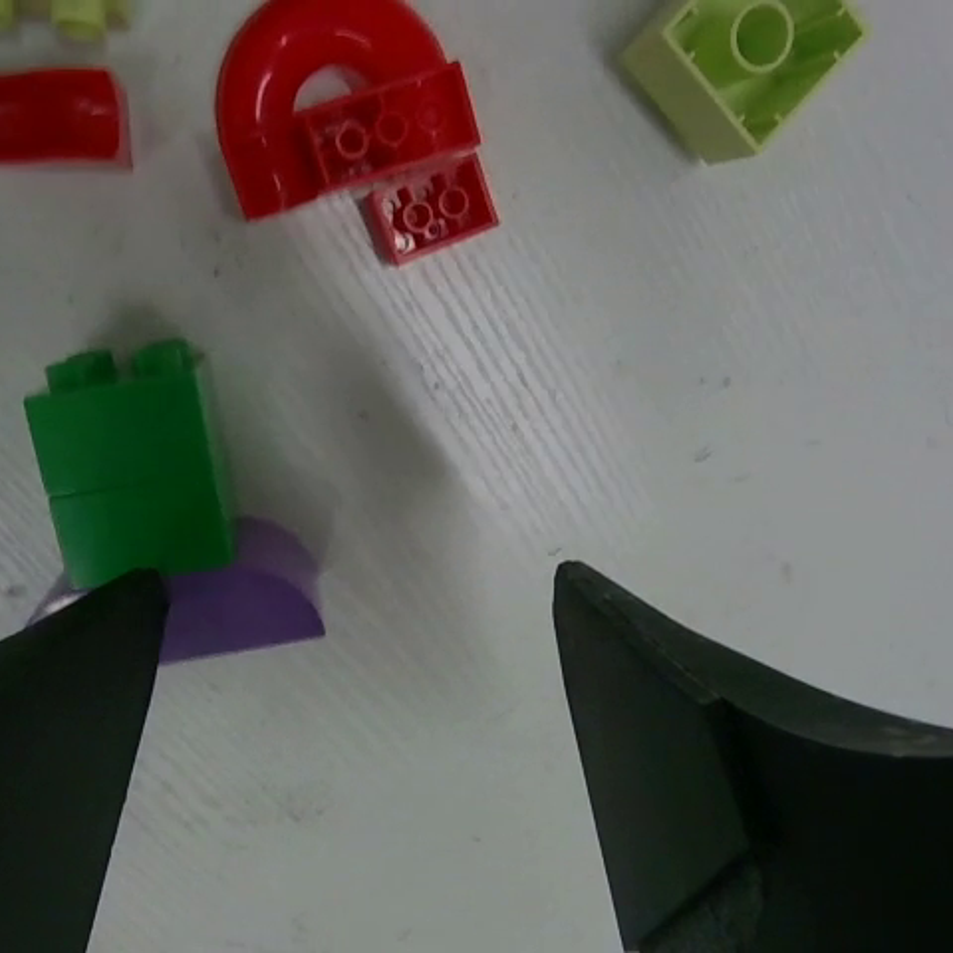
sideways offset the green brick seen at column 727, row 68 vs gripper Roughly 73 mm right for the green brick seen at column 727, row 68.
How far off are the gripper fingertips from the dark green lego seen at column 128, row 447? The fingertips are 50 mm from the dark green lego seen at column 128, row 447.
How far in front of the end effector tip, along its axis, is the green brick seen at column 727, row 68? 79 mm along the approach axis.
